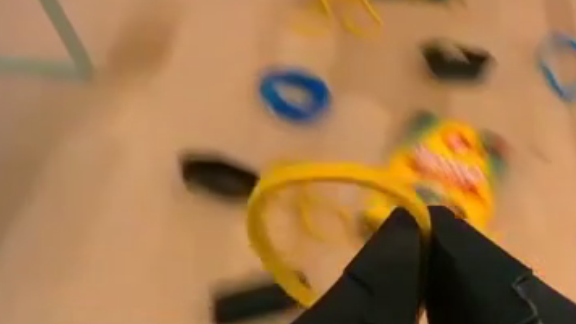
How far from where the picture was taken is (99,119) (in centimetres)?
41.7

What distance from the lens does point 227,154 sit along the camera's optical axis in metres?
0.39

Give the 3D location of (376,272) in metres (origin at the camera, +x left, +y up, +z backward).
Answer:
(-0.013, -0.016, -0.074)

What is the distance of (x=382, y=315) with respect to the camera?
0.06 metres

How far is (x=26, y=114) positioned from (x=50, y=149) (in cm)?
4.4

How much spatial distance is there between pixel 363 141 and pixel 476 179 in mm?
87

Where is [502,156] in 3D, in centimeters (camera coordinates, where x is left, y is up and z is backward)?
(-15.4, 0.4, -35.9)

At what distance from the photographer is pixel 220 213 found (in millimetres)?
359

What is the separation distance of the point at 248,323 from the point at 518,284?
0.850ft

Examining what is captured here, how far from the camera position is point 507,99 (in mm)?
396

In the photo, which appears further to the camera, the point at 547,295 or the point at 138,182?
the point at 138,182

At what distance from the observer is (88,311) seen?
0.33m

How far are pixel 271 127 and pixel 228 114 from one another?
3.5cm

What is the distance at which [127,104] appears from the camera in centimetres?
42.3

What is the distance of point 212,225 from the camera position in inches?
13.93

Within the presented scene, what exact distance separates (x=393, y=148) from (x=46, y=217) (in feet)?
0.78

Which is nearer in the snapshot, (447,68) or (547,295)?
(547,295)

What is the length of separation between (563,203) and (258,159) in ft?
0.71

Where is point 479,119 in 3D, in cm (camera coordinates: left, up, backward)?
(-14.8, 3.3, -38.6)

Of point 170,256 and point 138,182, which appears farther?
point 138,182

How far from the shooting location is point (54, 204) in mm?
374

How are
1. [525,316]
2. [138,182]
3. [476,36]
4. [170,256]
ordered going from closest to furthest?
[525,316]
[170,256]
[138,182]
[476,36]

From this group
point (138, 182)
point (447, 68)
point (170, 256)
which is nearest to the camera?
point (170, 256)
